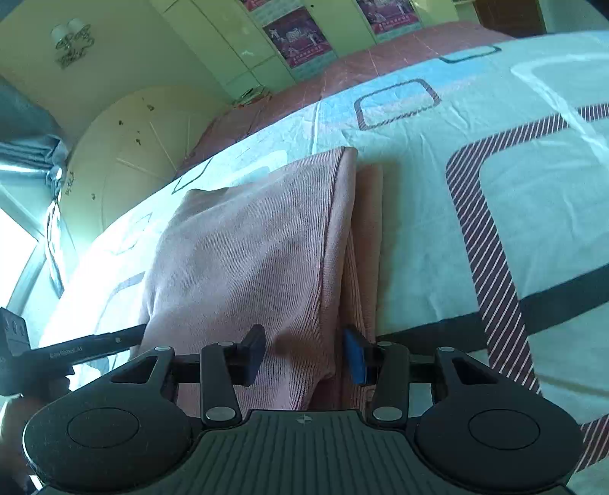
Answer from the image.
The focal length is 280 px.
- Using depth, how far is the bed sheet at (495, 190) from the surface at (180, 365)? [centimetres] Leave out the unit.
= 21.6
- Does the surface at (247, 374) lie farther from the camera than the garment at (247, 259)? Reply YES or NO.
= NO
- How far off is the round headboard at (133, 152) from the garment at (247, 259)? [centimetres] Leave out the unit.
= 149.2
